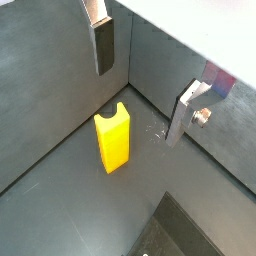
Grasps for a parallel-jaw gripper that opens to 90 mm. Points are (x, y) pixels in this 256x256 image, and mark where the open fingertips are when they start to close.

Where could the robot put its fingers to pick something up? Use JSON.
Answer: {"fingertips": [[93, 145], [130, 121]]}

